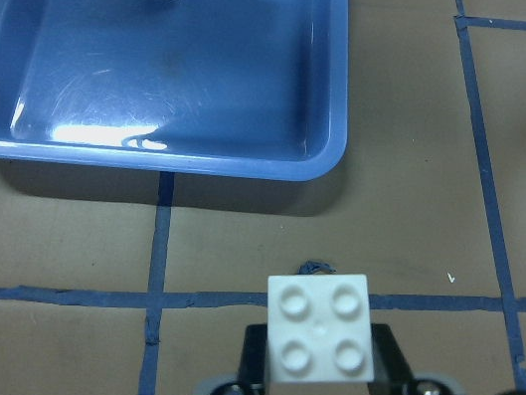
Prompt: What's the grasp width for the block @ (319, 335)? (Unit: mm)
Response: Around 32 millimetres across.

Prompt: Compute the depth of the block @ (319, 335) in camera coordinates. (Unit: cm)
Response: Estimated at 14.3 centimetres.

